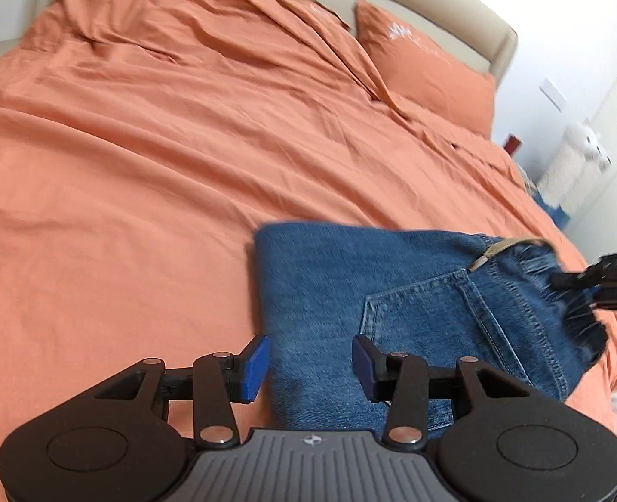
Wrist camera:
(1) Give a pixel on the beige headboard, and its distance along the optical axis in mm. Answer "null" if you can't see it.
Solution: x=474, y=33, 999 mm
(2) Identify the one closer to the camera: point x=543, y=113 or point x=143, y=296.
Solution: point x=143, y=296
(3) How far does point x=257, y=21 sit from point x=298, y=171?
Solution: 506 mm
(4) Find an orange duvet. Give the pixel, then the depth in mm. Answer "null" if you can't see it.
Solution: x=160, y=170, 267 mm
